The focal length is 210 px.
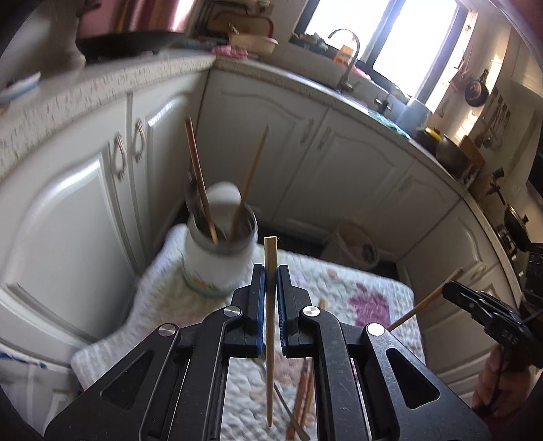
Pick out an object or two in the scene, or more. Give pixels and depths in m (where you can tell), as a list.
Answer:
- pale chopstick [270,305]
- white holder [217,261]: 0.243 m

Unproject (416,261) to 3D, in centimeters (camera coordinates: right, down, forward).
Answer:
(94.3, 24.8, 107.2)

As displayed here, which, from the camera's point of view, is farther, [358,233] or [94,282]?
[358,233]

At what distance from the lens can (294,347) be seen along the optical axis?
0.069m

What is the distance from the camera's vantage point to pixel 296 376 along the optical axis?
253 millimetres

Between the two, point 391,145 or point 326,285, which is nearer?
point 326,285

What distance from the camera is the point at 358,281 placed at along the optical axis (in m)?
0.417

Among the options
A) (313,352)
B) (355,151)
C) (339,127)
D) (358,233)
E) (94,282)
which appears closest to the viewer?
(313,352)

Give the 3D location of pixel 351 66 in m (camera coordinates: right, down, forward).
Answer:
(0.446, -0.838, 0.831)

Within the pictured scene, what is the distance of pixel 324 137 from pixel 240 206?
61.2 cm

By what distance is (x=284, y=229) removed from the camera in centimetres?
112.2

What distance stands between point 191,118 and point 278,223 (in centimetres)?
67.2

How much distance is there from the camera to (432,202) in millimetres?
866

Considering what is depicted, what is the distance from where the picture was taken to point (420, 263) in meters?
1.035

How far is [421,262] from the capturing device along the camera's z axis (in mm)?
1032

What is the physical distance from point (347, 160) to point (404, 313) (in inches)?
24.50

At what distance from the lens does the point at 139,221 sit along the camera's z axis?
1.754 feet

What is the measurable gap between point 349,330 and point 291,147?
2.621 feet
